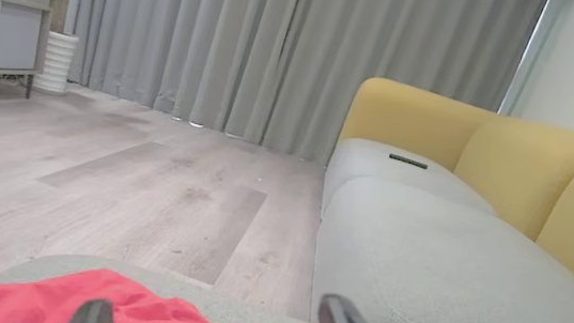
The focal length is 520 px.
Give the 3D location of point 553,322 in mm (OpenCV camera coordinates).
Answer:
(396, 240, 800)

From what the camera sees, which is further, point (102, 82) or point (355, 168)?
point (102, 82)

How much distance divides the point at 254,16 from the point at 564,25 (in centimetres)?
185.2

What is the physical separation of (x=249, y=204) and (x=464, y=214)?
1.041 meters

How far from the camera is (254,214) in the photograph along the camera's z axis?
216.6cm

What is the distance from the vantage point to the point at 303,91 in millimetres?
3902

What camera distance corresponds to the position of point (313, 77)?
12.734 ft

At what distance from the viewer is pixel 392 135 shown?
3.040 metres

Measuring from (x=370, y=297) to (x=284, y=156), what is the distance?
298.7 centimetres

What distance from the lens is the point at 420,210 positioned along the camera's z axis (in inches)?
50.77

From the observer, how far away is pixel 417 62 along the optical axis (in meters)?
3.833

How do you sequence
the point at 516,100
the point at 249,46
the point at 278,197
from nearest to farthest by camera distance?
1. the point at 278,197
2. the point at 516,100
3. the point at 249,46

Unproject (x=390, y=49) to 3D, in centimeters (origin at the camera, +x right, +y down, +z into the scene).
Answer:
(67.5, -72.1, 382.9)

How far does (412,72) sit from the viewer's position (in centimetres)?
384.0

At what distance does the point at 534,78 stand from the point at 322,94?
4.244ft

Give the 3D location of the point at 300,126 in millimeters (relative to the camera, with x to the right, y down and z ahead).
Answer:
(91, -236, 3936)

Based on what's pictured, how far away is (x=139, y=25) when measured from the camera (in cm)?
389.3

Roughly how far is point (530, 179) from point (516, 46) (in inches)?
83.30

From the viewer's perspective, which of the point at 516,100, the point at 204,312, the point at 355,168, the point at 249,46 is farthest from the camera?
the point at 249,46

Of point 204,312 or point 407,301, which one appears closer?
point 204,312

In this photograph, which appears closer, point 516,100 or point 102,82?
point 516,100

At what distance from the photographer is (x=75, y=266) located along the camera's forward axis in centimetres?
48.3

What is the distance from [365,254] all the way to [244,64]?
3.081 metres
